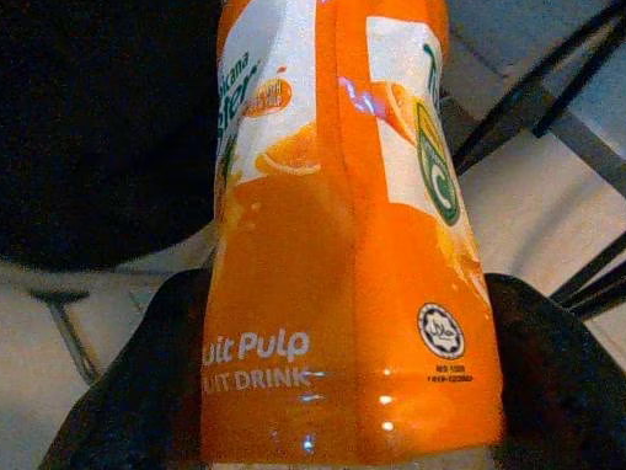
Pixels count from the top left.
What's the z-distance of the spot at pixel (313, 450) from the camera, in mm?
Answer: 60mm
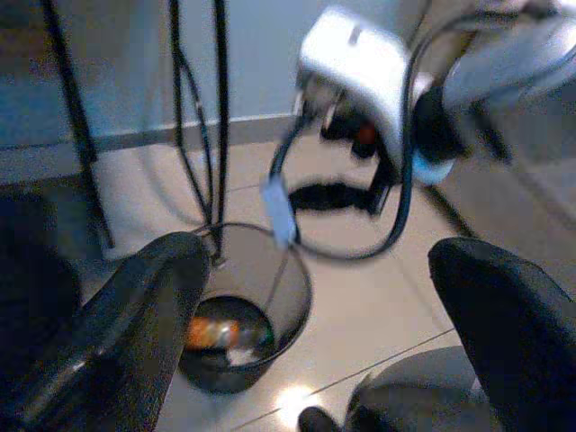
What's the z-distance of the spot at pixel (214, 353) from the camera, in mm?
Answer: 729mm
